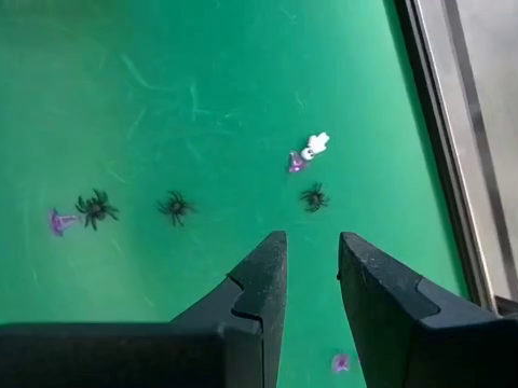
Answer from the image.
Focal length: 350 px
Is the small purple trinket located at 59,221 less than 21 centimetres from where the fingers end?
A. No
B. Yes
A
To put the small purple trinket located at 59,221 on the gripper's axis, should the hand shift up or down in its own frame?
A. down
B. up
A
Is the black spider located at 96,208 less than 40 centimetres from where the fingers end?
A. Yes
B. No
A
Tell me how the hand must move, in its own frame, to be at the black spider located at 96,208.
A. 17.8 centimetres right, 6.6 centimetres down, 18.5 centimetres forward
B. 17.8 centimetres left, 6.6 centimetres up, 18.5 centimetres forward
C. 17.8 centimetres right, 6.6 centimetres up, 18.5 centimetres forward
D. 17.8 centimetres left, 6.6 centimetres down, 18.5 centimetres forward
D
